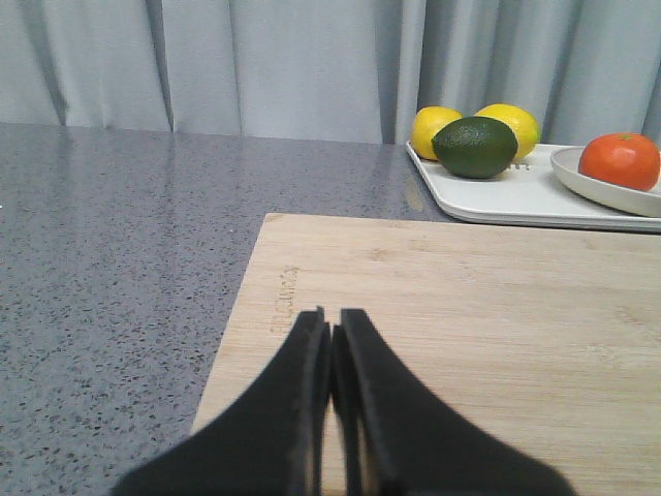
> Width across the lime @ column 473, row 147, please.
7.8 centimetres, roughly.
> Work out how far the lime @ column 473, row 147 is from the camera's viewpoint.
Roughly 51.8 centimetres.
